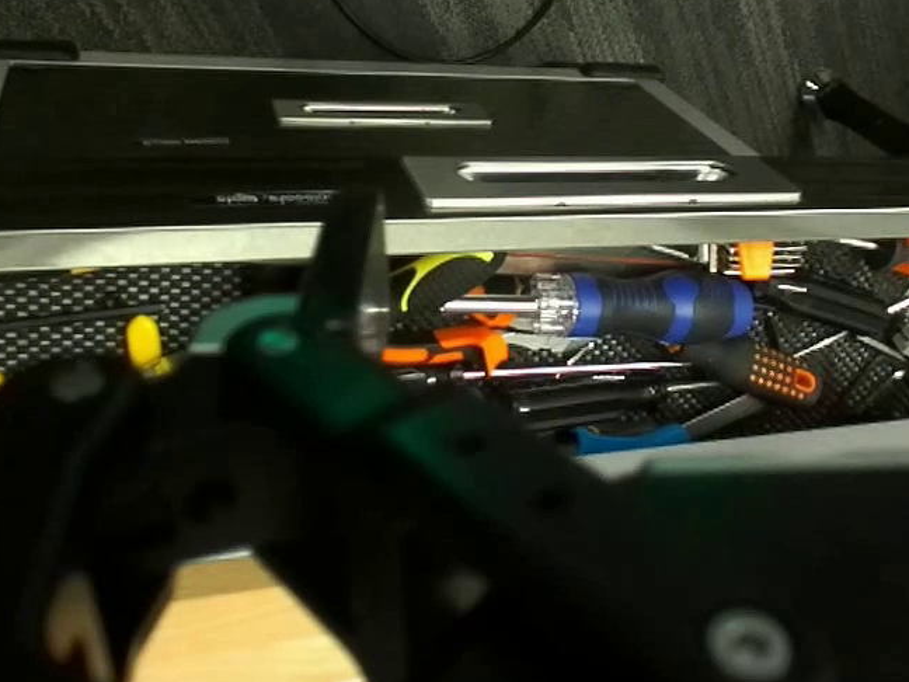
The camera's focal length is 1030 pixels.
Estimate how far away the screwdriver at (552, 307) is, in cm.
80.1
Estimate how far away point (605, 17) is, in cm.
167.9
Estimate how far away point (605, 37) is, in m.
1.693
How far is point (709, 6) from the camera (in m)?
1.739
